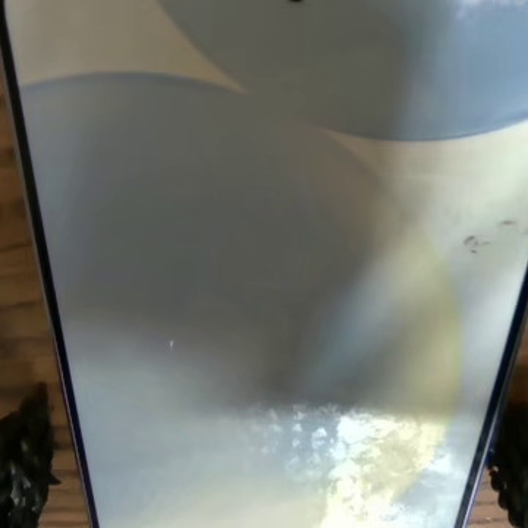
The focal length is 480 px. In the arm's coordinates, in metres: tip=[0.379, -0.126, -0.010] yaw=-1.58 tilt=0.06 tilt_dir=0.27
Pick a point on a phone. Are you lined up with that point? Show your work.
Phone: at (297, 154)
Spot straight below the gripper: (278, 433)
Error right in the image: about 0.002 m
Error up in the image: about 0.056 m
Image right, in the arm's axes = (cos(yaw), sin(yaw)) = (cos(-1.58), sin(-1.58)) = (-0.009, -1.000)
Image up, in the arm's axes = (-sin(yaw), cos(yaw)) = (1.000, -0.009)
Move = error right * image right + error up * image up = 0.002 * (-0.009, -1.000) + 0.056 * (1.000, -0.009) = (0.056, -0.003) m
New position = tip + move = (0.379, -0.126) + (0.056, -0.003) = (0.435, -0.129) m
Length of the move = sqrt(0.056^2 + (-0.003)^2) = 0.056 m
Lined up (within 0.02 m)? 0.056 >= 0.02, so no
